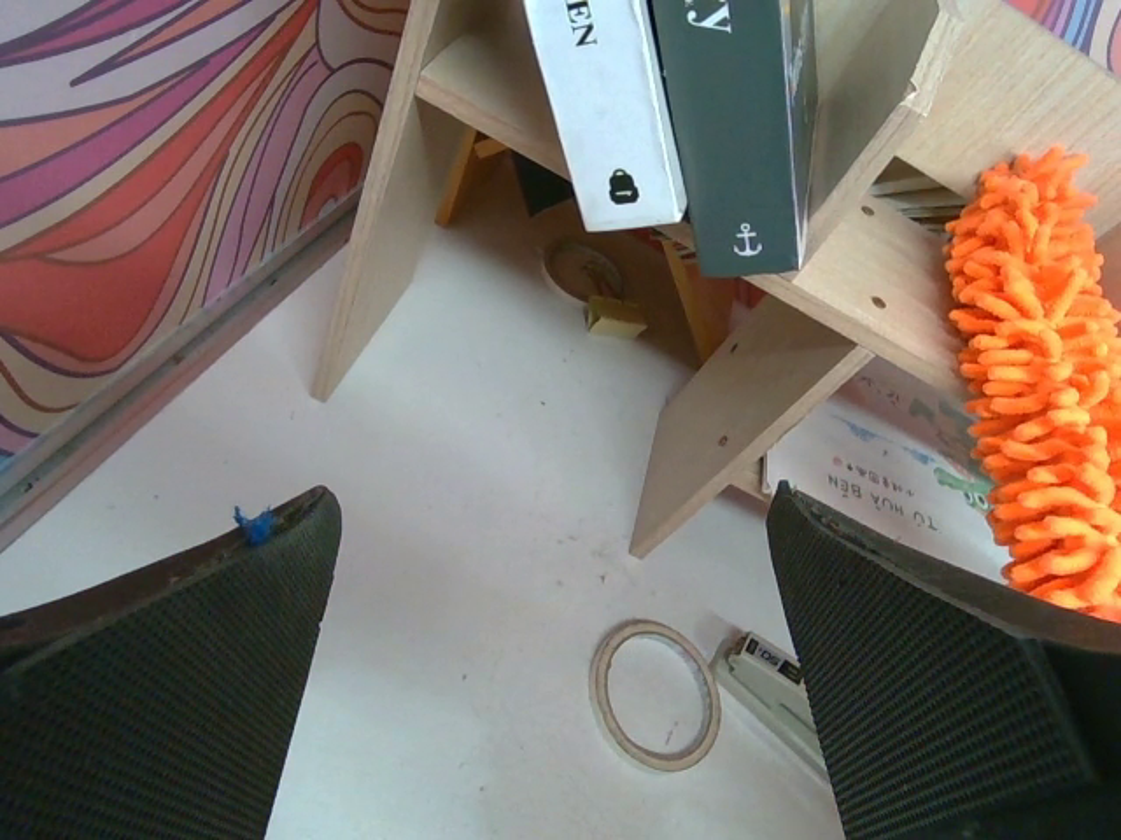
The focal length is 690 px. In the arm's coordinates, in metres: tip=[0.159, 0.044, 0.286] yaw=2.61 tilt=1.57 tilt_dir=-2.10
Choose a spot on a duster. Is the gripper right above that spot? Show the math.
Duster: pixel (1041, 385)
Going straight down, the gripper lands at: (333, 774)
Gap right in the image ≈ 0.234 m
Gap up in the image ≈ 0.120 m
Image right, in the arm's axes = (cos(yaw), sin(yaw)) = (cos(2.61), sin(2.61)) = (-0.862, 0.507)
Image up, in the arm's axes = (-sin(yaw), cos(yaw)) = (-0.507, -0.862)
Move = gap right · image right + gap up · image up = 0.234 · (-0.862, 0.507) + 0.120 · (-0.507, -0.862) = (-0.263, 0.015) m
Target = tip + move = (0.159, 0.044) + (-0.263, 0.015) = (-0.104, 0.059) m
Distance to move = √((-0.263)² + 0.015²) = 0.263 m
Lined up (within 0.02 m)? 0.263 ≥ 0.02, so no
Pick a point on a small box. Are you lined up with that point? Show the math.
Small box: pixel (761, 674)
Going straight down, the gripper lands at: (333, 774)
Gap right in the image ≈ 0.257 m
Gap up in the image ≈ 0.077 m
Image right, in the arm's axes = (cos(yaw), sin(yaw)) = (cos(2.61), sin(2.61)) = (-0.862, 0.507)
Image up, in the arm's axes = (-sin(yaw), cos(yaw)) = (-0.507, -0.862)
Move = gap right · image right + gap up · image up = 0.257 · (-0.862, 0.507) + 0.077 · (-0.507, -0.862) = (-0.261, 0.064) m
Target = tip + move = (0.159, 0.044) + (-0.261, 0.064) = (-0.102, 0.108) m
Distance to move = √((-0.261)² + 0.064²) = 0.269 m
Lined up (within 0.02 m)? 0.269 ≥ 0.02, so no
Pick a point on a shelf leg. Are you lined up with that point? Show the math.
Shelf leg: pixel (747, 403)
Going straight down, the gripper lands at: (333, 774)
Gap right in the image ≈ 0.197 m
Gap up in the image ≈ 0.209 m
Image right, in the arm's axes = (cos(yaw), sin(yaw)) = (cos(2.61), sin(2.61)) = (-0.862, 0.507)
Image up, in the arm's axes = (-sin(yaw), cos(yaw)) = (-0.507, -0.862)
Move = gap right · image right + gap up · image up = 0.197 · (-0.862, 0.507) + 0.209 · (-0.507, -0.862) = (-0.276, -0.080) m
Target = tip + move = (0.159, 0.044) + (-0.276, -0.080) = (-0.117, -0.036) m
Distance to move = √((-0.276)² + (-0.080)²) = 0.287 m
Lined up (within 0.02 m)? 0.287 ≥ 0.02, so no
